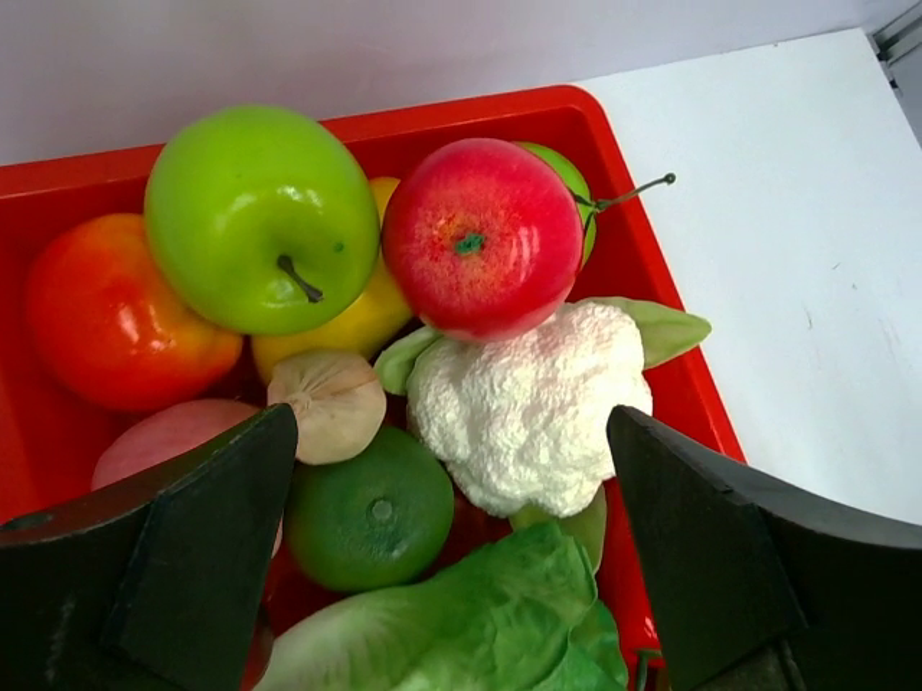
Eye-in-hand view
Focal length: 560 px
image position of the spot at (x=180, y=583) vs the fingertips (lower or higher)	Lower.
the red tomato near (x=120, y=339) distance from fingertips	136 mm.
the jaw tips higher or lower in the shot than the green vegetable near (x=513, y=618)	Higher.
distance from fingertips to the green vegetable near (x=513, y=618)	99 mm.
